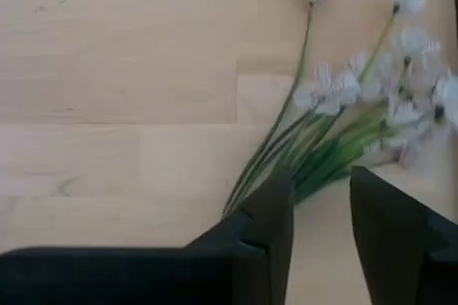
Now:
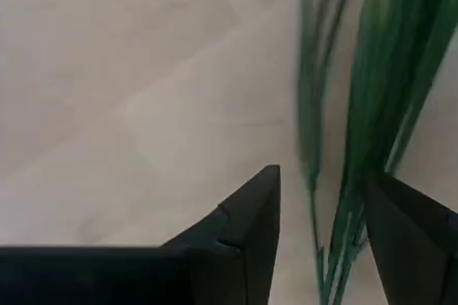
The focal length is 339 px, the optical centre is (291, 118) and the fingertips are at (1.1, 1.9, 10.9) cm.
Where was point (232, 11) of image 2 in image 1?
[234, 116]
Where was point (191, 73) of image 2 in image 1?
[192, 132]
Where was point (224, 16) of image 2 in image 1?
[228, 115]
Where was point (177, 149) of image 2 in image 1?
[161, 167]
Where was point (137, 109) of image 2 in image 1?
[151, 134]
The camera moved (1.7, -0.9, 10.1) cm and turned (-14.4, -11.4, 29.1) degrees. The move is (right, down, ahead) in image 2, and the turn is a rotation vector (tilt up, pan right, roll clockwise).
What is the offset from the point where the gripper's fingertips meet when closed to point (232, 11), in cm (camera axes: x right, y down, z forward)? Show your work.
Same point in image 1: (234, 116)
Lens distortion: small
Without the rotation = (234, 116) rotated by (14.4, 11.4, -29.1) degrees = (284, 45)
Shift in x = 284 - 232 = 52 px
Pixels from centre = 284 - 291 = -7 px
Depth = (focal length × move right - pixels from centre × move ahead) / shift = (339 × 1.7 - (-7) × 10.1) / 52 = (576.3 - (-70.7)) / 52 = 647 / 52 = 12.4 cm
Right of the camera = (x - centre x) × depth / focal length = (232 - 291) × 12.4 / 339 = -2.2 cm
Down from the camera = (y - centre y) × depth / focal length = (11 - 118) × 12.4 / 339 = -3.9 cm
Offset = (right, down, depth) - fingertips = (-2.2, -3.9, 12.4) - (1.1, 1.9, 10.9) = (-3.3, -5.8, 1.5) cm
Between the fingers? no
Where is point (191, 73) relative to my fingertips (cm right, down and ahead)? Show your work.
Same point in image 1: (192, 132)
Lens distortion: small
Without the rotation = (192, 132) rotated by (14.4, 11.4, -29.1) degrees = (257, 79)
Shift in x = 257 - 191 = 66 px
Pixels from centre = 257 - 291 = -34 px
Depth = (focal length × move right - pixels from centre × move ahead) / shift = (339 × 1.7 - (-34) × 10.1) / 66 = (576.3 - (-343.4)) / 66 = 919.7 / 66 = 13.9 cm
Right of the camera = (x - centre x) × depth / focal length = (191 - 291) × 13.9 / 339 = -4.1 cm
Down from the camera = (y - centre y) × depth / focal length = (73 - 118) × 13.9 / 339 = -1.8 cm
Offset = (right, down, depth) - fingertips = (-4.1, -1.8, 13.9) - (1.1, 1.9, 10.9) = (-5.2, -3.7, 3.0) cm
Between the fingers? no
